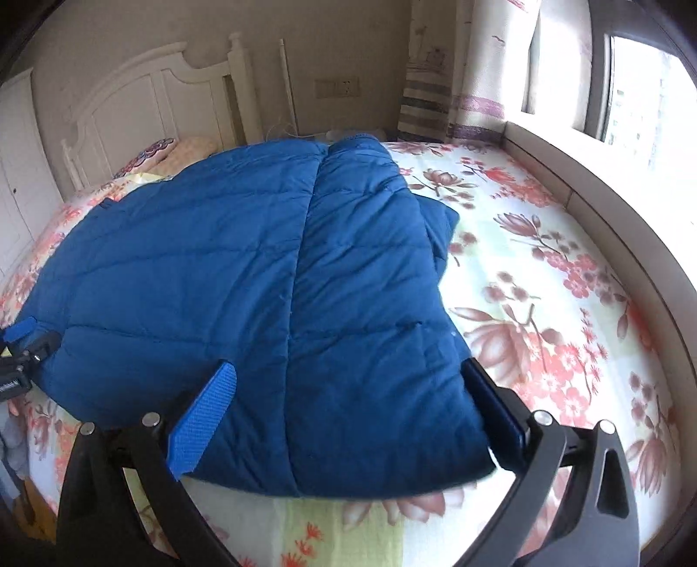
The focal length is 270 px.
Between the point at (430, 153) and the point at (554, 176), what's closest to the camera?
Answer:
The point at (554, 176)
Between the point at (288, 60) and the point at (196, 271), what's closest to the camera?
Answer:
The point at (196, 271)
Between the point at (428, 112) and the point at (148, 343), what's closest to the camera?
Answer:
The point at (148, 343)
Can you tell how far the point at (391, 310) is from the camera?
Answer:
4.3 inches
How much is the distance from the point at (554, 176) to the point at (196, 271)?
Answer:
17.3 inches
